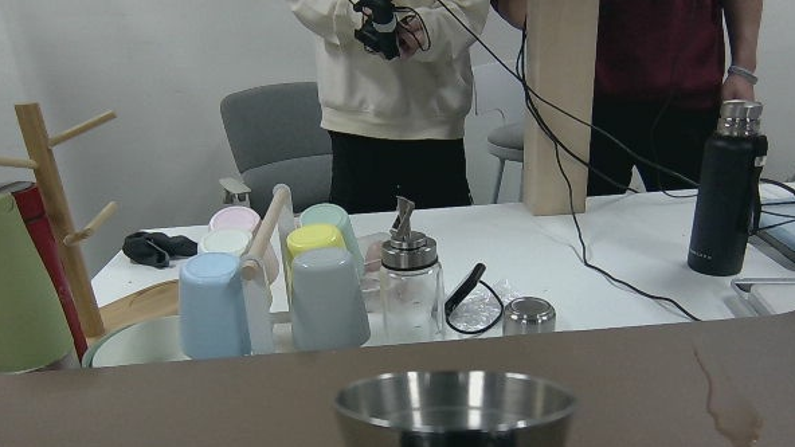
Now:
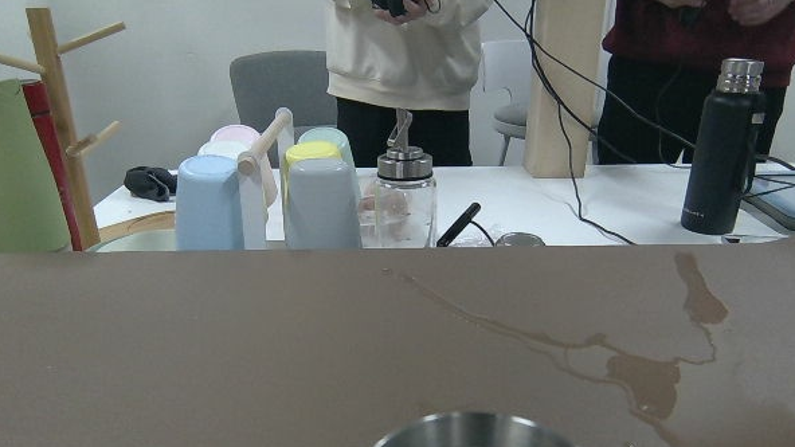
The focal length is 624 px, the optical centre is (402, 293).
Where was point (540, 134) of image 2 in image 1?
[539, 173]
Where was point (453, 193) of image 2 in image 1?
[456, 242]
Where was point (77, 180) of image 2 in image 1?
[75, 267]
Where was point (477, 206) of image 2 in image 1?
[482, 266]
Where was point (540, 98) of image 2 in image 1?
[536, 139]
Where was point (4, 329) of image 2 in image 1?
out of view
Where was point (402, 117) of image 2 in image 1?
[403, 204]
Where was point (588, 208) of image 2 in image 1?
[593, 251]
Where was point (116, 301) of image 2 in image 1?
[125, 434]
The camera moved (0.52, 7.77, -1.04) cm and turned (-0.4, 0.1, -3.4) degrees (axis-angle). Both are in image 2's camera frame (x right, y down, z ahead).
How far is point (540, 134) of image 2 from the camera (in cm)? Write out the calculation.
In image 1: (539, 173)
Lens distortion: small
Without the rotation = (539, 173) rotated by (0.4, -0.1, 3.4) degrees = (545, 177)
Disparity in y = 177 - 134 = 43 px
Pixels from centre = 177 - 293 = -116 px
Depth = (focal length * move down - pixels from centre * move ahead) / disparity = (624 * 7.77 - (-116) * (-1.04)) / 43 = (4848.48 - 120.64) / 43 = 4727.84 / 43 = 109.9 cm
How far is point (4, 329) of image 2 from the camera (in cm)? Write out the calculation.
In image 1: out of view, so can't triangulate
Depth by eye: about 40.7 cm
